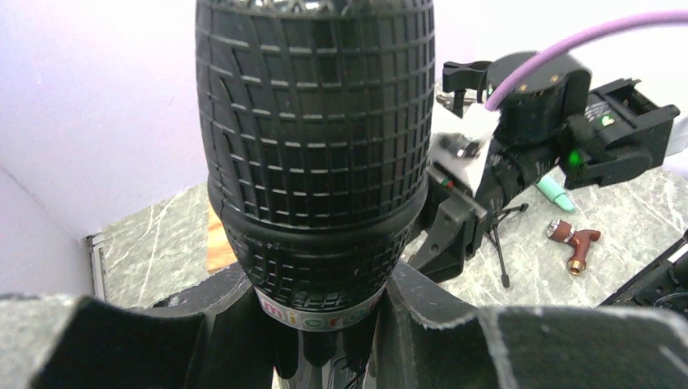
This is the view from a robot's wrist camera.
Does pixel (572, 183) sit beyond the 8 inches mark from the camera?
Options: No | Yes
Yes
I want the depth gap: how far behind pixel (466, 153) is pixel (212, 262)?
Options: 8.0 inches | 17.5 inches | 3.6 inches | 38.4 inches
17.5 inches
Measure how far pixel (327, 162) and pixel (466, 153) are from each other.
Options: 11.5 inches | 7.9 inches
7.9 inches
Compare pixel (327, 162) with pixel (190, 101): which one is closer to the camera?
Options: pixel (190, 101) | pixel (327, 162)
pixel (327, 162)
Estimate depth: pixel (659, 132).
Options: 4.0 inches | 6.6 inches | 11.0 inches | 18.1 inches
11.0 inches
